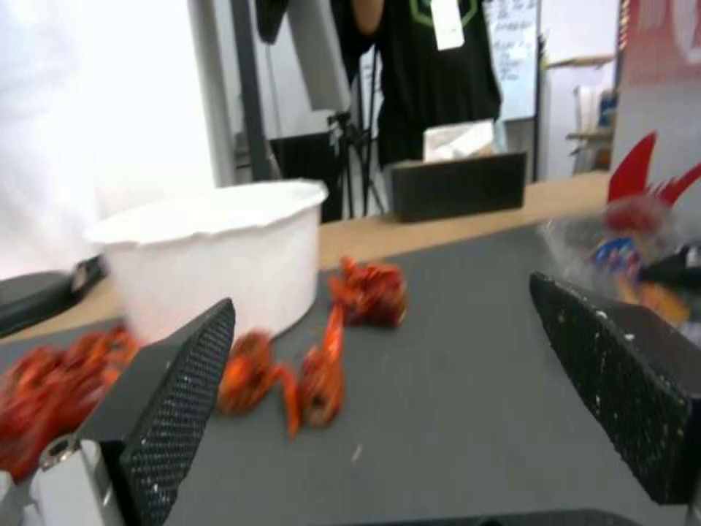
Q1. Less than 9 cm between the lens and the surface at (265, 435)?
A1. no

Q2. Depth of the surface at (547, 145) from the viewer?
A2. 296.1 cm

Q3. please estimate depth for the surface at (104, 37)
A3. 56.6 cm

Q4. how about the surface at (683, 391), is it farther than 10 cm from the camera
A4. no

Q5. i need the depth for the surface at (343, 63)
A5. 118.0 cm

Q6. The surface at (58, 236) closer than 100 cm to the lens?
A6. yes

